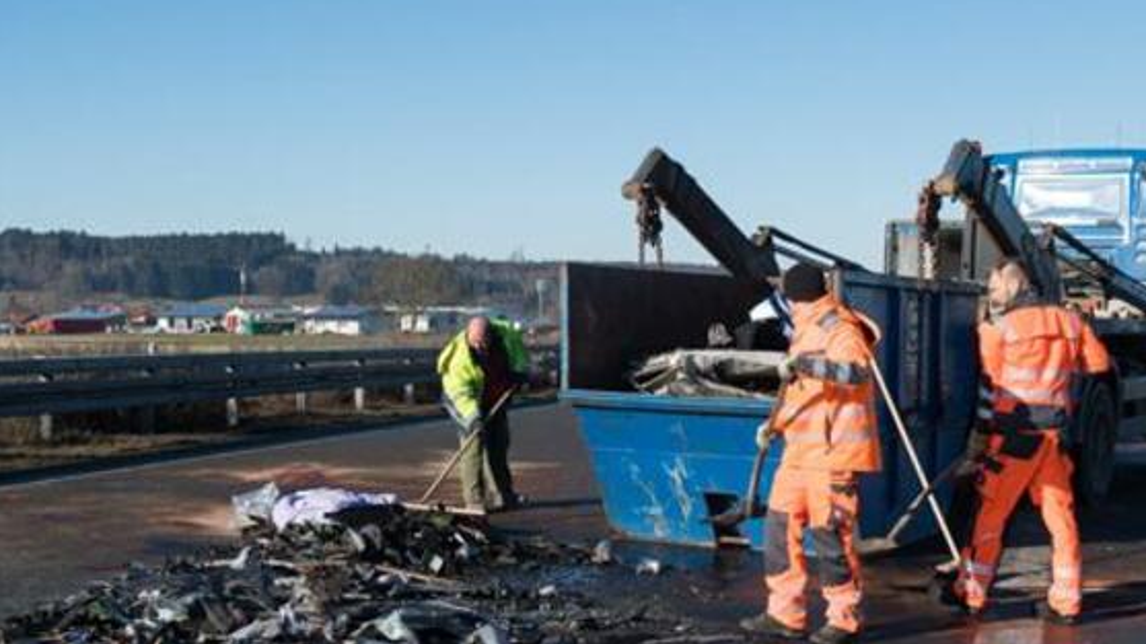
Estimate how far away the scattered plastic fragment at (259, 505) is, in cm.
915.2
